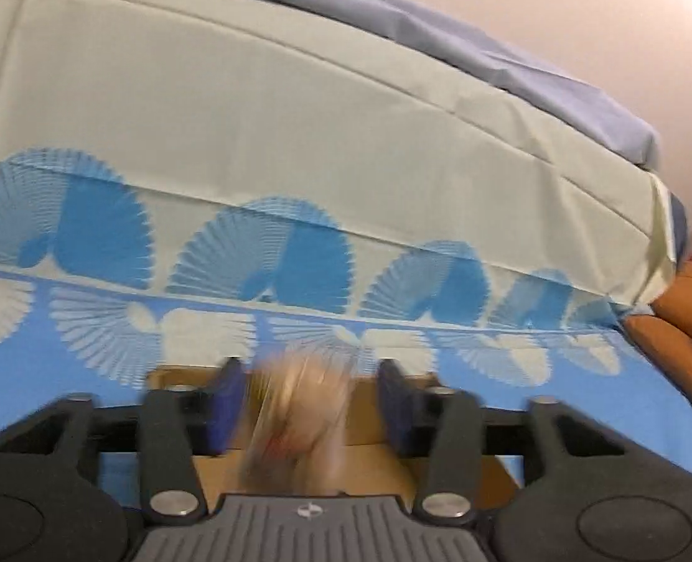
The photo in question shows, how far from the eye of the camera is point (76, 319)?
19.27 inches

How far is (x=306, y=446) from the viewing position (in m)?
0.124

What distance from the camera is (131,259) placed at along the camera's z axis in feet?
1.734

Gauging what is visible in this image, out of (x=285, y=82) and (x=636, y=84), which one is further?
(x=636, y=84)

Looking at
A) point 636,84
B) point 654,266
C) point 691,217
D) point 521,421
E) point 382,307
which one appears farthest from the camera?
point 691,217

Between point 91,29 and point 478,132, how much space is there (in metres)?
0.591

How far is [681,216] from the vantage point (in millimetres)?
1200

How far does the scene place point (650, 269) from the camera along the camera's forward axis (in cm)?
114.0

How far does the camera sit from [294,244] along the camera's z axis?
0.630 m

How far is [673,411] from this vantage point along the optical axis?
821 mm

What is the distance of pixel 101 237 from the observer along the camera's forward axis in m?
0.502

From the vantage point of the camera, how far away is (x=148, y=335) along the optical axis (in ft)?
1.731

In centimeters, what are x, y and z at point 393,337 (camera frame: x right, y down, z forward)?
(7.5, 8.9, 72.6)

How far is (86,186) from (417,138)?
46.4 cm

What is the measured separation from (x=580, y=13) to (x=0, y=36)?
3.602 feet

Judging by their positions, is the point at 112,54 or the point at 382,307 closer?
the point at 112,54

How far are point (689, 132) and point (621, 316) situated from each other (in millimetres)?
732

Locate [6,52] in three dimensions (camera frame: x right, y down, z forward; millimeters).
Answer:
(-382, -256, 370)

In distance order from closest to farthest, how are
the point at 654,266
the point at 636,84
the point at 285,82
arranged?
the point at 285,82 < the point at 636,84 < the point at 654,266

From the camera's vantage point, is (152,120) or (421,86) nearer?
(152,120)

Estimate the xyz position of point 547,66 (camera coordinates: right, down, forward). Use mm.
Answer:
(429, -439, 828)

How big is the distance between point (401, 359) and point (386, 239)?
18.2cm

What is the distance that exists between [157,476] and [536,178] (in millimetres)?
861
